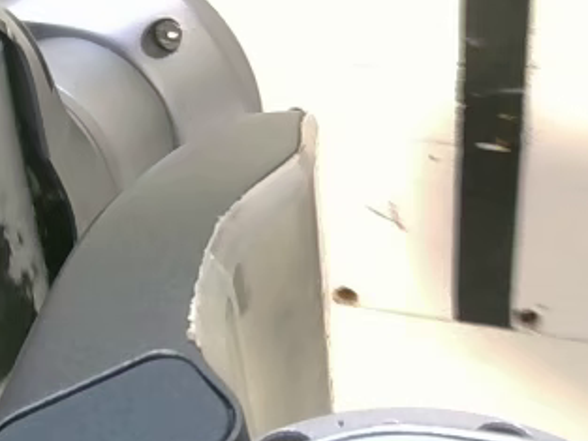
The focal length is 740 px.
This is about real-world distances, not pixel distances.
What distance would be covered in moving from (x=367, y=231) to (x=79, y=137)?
10.5 cm

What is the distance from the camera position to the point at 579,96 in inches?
8.16

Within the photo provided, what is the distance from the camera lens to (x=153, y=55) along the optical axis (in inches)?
8.88

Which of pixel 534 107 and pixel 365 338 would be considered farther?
pixel 365 338

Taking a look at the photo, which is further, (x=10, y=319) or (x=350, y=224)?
(x=350, y=224)

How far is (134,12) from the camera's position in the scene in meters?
0.224

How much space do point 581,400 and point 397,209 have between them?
97 millimetres

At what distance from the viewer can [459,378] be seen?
0.273m

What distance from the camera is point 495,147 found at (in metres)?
0.224

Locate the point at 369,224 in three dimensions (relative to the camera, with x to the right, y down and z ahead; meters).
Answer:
(0.026, 0.001, 0.253)

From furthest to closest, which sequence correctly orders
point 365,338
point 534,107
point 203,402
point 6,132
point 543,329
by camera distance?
point 365,338
point 543,329
point 534,107
point 6,132
point 203,402

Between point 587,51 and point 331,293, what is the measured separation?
0.124 metres

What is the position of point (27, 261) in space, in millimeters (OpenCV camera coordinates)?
(-63, 10, 176)

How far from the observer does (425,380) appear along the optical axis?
0.279 m

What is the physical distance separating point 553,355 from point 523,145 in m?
0.080

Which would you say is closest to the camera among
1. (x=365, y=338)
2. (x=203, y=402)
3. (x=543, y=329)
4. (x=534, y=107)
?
(x=203, y=402)

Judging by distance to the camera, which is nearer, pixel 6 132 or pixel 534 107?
pixel 6 132

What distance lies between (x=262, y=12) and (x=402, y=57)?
0.046m

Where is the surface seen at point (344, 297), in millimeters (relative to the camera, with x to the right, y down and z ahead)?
(19, 28, 272)

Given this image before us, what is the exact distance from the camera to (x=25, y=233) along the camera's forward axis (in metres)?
0.173

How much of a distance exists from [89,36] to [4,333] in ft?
0.319

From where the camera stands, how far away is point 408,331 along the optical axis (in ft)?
0.886

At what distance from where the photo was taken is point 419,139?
0.230 m
